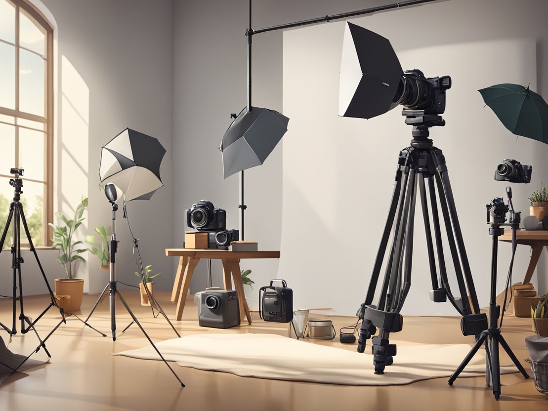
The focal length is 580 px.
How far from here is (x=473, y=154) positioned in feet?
17.7

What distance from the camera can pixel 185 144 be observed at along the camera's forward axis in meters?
7.54

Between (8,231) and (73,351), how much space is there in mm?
3490

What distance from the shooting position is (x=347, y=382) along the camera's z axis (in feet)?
9.10

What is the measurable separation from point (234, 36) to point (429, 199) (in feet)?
10.7

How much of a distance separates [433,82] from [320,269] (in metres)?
3.35

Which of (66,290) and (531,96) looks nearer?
(531,96)

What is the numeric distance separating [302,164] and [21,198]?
3.17 m

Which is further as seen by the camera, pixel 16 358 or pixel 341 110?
pixel 16 358

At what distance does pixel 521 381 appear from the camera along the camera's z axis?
2823 millimetres

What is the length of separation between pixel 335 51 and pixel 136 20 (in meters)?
2.91

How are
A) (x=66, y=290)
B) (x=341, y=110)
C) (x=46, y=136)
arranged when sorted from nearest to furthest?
(x=341, y=110), (x=66, y=290), (x=46, y=136)

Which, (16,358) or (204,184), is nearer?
(16,358)

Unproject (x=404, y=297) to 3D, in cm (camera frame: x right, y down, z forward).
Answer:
(63, 44, 279)

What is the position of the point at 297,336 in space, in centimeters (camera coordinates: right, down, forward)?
(17, 93, 411)

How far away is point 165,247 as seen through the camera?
7526mm

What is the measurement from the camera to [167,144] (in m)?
7.61

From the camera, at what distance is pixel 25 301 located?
5.92m

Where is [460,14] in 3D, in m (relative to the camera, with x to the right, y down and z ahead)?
(1.77, -1.81, 5.51)

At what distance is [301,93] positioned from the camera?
20.1 feet

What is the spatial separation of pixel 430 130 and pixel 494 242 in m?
2.90

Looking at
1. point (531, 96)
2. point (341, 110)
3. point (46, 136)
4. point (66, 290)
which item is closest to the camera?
point (341, 110)

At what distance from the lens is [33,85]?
6.72m
